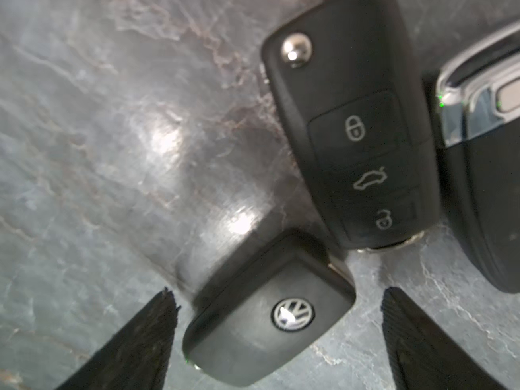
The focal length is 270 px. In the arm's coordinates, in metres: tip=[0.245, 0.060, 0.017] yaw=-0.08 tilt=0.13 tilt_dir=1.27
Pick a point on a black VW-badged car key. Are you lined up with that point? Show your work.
Black VW-badged car key: pixel (260, 313)
Going straight down, the gripper lands at: (278, 308)
Gap right in the image ≈ -0.006 m
Gap up in the image ≈ 0.010 m
Image right, in the arm's axes = (cos(yaw), sin(yaw)) = (cos(-0.08), sin(-0.08)) = (0.997, -0.080)
Image up, in the arm's axes = (-sin(yaw), cos(yaw)) = (0.080, 0.997)
Move = gap right · image right + gap up · image up = -0.006 · (0.997, -0.080) + 0.010 · (0.080, 0.997) = (-0.005, 0.010) m
Target = tip + move = (0.245, 0.060) + (-0.005, 0.010) = (0.240, 0.070) m
Length of the move = √((-0.005)² + 0.010²) = 0.011 m
Lined up (within 0.02 m)? 0.011 < 0.02, so yes
